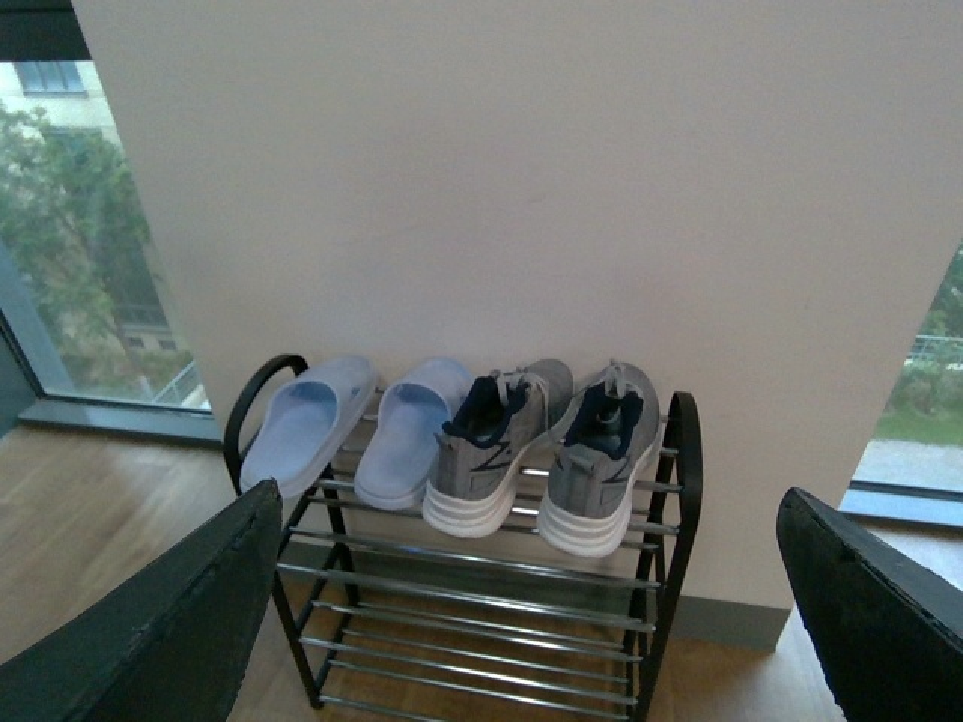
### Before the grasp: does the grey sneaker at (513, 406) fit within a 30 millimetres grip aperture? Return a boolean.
false

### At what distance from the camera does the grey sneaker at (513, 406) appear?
54.4 centimetres

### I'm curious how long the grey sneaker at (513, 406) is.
19.2 centimetres

